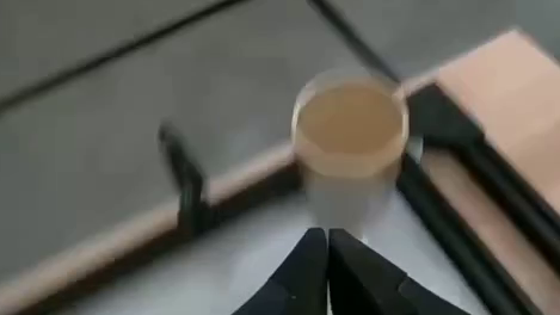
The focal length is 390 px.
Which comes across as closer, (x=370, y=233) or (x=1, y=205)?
(x=370, y=233)

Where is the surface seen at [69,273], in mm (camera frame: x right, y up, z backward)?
(-152, -84, -279)

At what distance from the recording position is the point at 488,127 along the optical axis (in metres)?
0.297

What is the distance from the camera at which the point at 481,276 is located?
0.245 meters

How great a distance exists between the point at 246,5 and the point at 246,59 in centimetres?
30.8

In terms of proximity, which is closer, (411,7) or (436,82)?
(436,82)

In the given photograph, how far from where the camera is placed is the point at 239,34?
5.337 feet

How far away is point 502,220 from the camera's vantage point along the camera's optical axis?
26.3 cm

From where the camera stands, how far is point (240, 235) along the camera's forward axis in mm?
289

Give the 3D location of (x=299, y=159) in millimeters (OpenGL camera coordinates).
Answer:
(10, -1, -205)

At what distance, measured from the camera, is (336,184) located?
0.201m

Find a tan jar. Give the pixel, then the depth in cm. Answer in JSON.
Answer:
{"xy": [352, 141], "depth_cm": 19.5}

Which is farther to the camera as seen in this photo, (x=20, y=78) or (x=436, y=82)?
(x=20, y=78)

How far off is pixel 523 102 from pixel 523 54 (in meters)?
0.056

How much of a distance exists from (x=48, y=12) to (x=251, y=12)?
3.210ft

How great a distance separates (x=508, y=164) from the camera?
0.277 m

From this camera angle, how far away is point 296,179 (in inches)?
11.81

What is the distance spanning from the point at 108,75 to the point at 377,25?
3.626 ft
